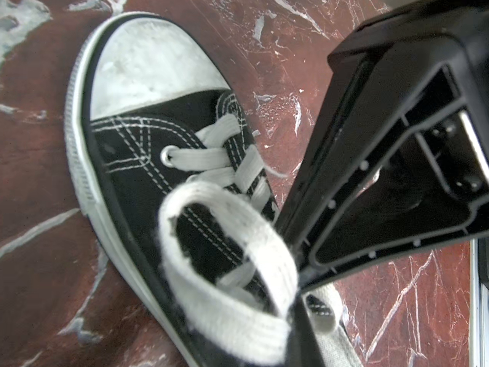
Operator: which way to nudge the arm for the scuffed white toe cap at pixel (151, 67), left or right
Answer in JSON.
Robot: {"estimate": "left"}
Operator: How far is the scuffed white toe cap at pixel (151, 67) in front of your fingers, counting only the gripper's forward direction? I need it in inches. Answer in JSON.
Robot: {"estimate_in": 2.6}
